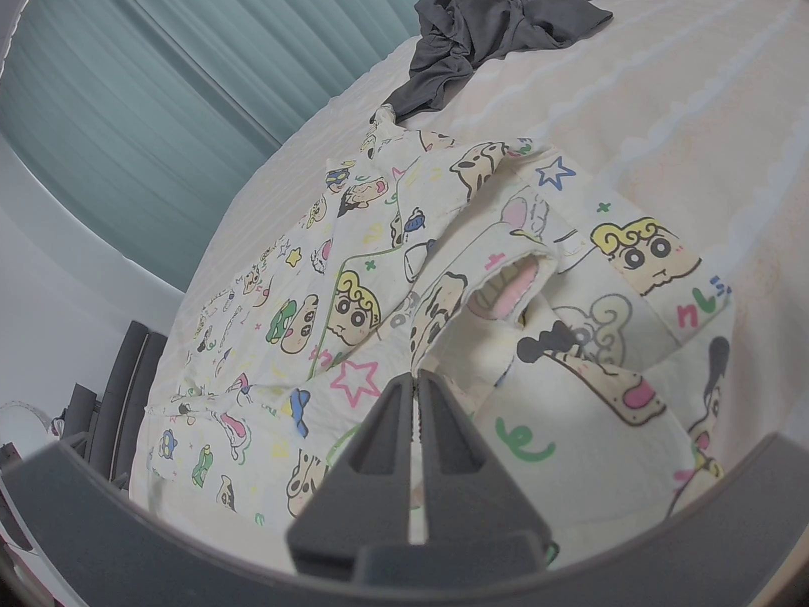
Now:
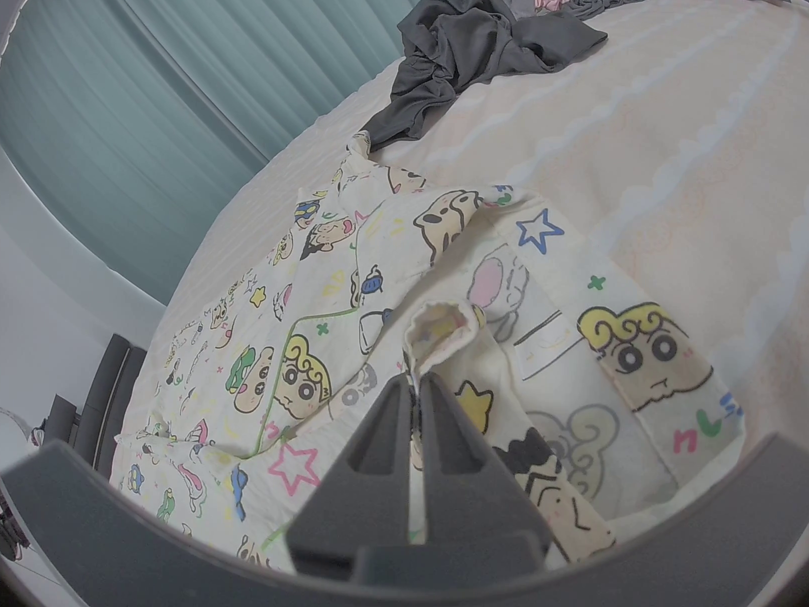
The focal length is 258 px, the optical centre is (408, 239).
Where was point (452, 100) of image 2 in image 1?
[470, 74]
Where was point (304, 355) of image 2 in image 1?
[356, 287]
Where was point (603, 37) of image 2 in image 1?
[608, 16]
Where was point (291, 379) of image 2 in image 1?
[343, 309]
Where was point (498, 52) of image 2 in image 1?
[512, 30]
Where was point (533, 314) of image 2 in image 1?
[554, 234]
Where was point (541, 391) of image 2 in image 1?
[565, 289]
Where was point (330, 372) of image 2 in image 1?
[379, 300]
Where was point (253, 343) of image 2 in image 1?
[293, 296]
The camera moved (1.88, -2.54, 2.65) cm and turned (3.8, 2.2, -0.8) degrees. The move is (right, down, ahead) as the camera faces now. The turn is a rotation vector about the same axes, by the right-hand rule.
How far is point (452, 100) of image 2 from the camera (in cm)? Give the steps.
In image 1: (470, 74)
Lens distortion: too large to triangulate
Estimated depth ≈ 30.1 cm
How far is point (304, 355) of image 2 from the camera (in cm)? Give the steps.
In image 1: (356, 287)
Lens distortion: too large to triangulate
Estimated depth ≈ 13.7 cm
